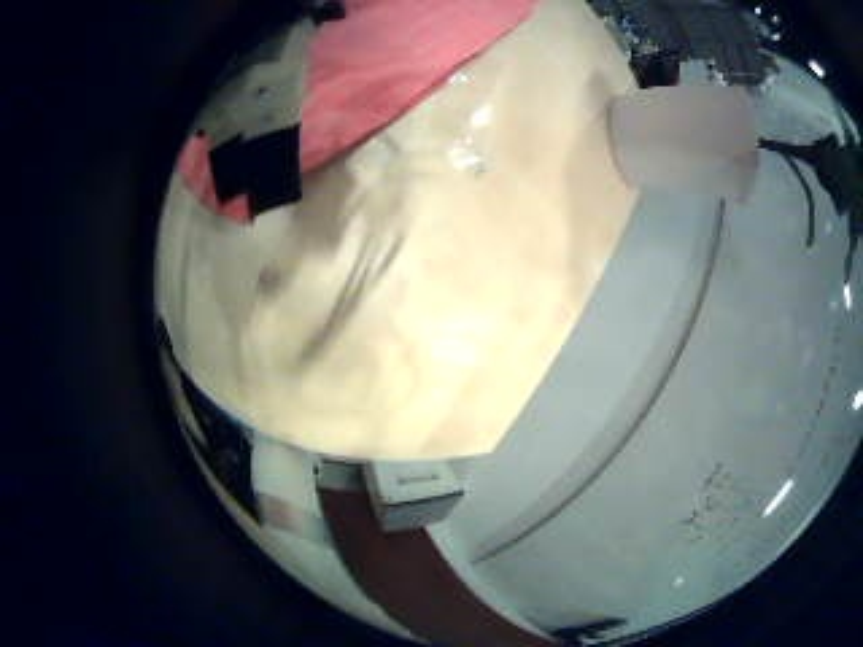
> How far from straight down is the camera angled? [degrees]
31°
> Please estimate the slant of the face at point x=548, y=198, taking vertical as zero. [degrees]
90°
